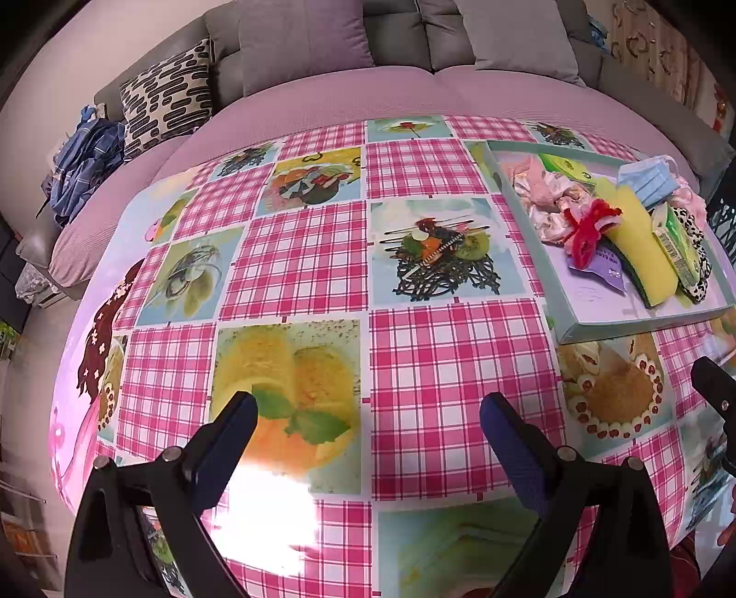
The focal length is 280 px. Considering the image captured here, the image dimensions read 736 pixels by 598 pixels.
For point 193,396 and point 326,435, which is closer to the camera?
point 326,435

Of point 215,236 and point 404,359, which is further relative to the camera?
point 215,236

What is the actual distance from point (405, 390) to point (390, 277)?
3.37 inches

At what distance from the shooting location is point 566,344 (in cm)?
16.1

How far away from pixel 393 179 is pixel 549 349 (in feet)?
0.727

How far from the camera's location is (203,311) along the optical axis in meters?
0.219

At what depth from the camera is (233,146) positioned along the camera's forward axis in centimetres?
43.8

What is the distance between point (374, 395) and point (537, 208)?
0.200 meters

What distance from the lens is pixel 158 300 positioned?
238 millimetres

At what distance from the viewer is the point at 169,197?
0.355 meters

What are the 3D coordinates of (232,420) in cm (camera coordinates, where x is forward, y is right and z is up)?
(8.6, -4.6, -3.6)

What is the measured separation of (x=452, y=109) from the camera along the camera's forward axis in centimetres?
40.1

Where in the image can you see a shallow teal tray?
[640, 324]

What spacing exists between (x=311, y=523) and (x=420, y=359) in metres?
0.125

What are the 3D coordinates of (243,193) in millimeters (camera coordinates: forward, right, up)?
(300, -152, 152)

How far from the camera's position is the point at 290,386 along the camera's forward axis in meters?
0.179

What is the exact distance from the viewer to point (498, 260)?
20.4 cm

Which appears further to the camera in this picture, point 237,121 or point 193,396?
point 237,121
